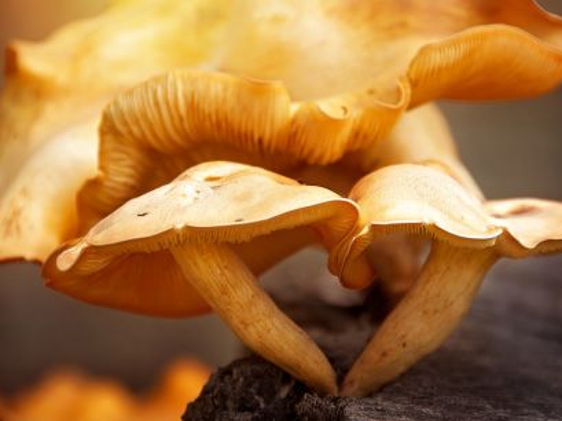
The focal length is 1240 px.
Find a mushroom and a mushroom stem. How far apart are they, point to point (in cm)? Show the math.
Mushroom: pixel (459, 253), depth ≈ 27.5 cm
Mushroom stem: pixel (253, 312), depth ≈ 27.0 cm
Offset in the image plane ≈ 4.7 cm
Depth offset = 27.5 − 27.0 = 0.5 cm
Distance = √(offset in the image plane² + depth offset²) = √(4.7² + 0.5²) = 4.7 cm
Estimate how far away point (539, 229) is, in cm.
27.0
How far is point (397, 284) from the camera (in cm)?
33.5
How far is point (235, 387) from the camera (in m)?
0.277
